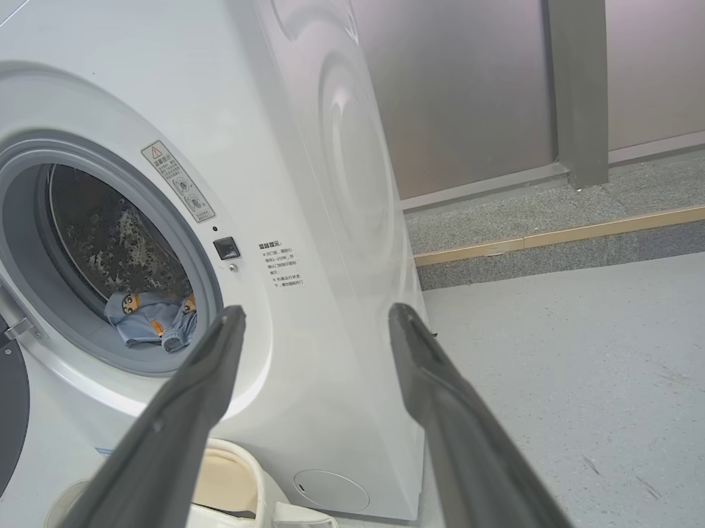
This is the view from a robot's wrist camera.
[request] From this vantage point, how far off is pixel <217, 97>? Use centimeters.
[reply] 26.7 centimetres
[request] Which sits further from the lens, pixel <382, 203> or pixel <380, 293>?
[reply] Pixel <382, 203>
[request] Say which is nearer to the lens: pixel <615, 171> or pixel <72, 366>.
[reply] Pixel <72, 366>
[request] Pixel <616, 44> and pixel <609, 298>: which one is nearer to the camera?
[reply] Pixel <609, 298>
